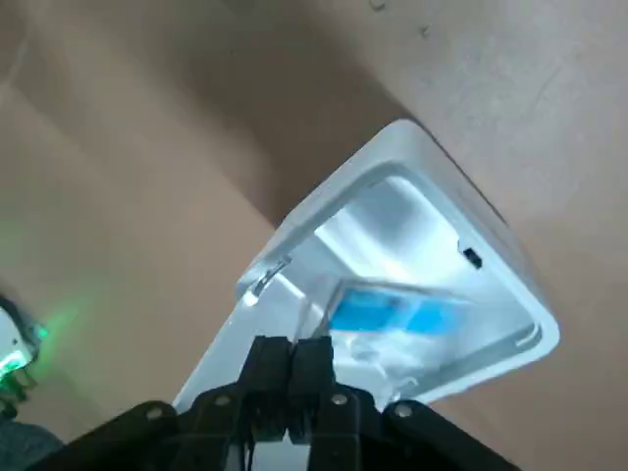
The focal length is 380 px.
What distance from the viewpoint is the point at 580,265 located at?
30.1cm

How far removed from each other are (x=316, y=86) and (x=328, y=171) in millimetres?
66

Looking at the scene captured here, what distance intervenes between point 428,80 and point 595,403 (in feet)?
1.138

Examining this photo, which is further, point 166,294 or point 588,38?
point 166,294

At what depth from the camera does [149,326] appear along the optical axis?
1.551 feet

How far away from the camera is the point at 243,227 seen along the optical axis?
1.192 ft

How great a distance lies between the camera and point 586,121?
252 millimetres

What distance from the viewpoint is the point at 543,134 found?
0.263m

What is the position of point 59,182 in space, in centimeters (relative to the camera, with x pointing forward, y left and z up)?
(39.1, 26.8, 6.0)

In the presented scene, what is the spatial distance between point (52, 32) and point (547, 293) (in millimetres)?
469

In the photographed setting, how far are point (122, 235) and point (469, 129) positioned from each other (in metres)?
0.355

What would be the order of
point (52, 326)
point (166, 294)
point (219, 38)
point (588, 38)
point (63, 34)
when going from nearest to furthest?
point (588, 38), point (219, 38), point (63, 34), point (166, 294), point (52, 326)

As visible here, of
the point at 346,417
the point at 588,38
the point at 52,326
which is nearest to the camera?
the point at 346,417

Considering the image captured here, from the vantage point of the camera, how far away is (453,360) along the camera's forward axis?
252 millimetres

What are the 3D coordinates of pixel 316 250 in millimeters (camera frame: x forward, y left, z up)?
(322, 0, -9)

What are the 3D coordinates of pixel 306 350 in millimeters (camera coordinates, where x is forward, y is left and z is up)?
(135, 4, -40)

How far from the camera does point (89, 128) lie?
35.0cm

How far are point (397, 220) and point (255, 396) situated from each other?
9.05 inches

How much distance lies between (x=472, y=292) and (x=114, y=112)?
340 millimetres

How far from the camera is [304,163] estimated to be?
316 millimetres

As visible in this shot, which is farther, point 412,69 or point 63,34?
point 63,34

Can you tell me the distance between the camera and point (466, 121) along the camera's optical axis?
0.270 metres

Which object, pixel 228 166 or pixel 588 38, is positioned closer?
pixel 588 38
